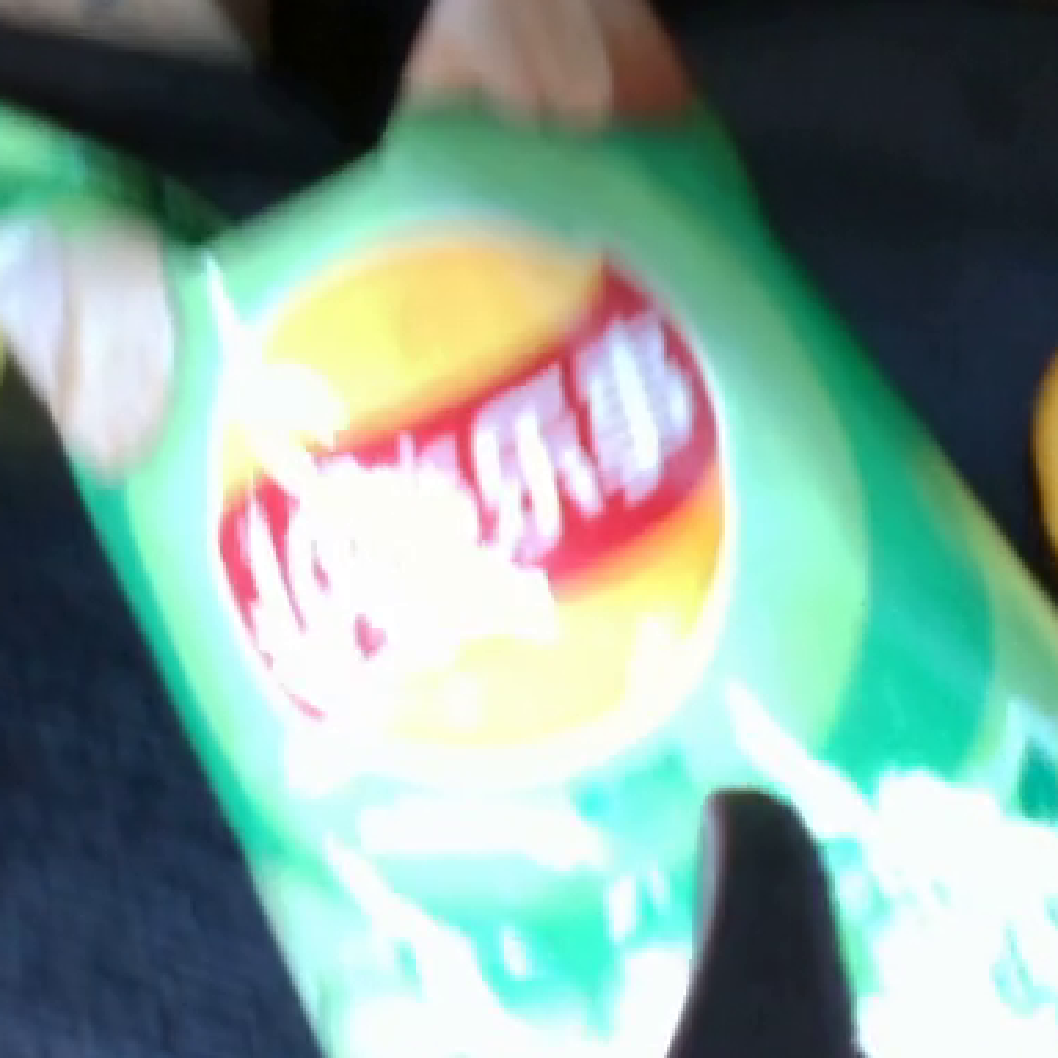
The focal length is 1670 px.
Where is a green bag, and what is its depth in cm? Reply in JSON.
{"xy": [527, 533], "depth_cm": 20.5}
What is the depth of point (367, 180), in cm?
20.2
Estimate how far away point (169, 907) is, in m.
0.280
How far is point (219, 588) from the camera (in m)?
0.215
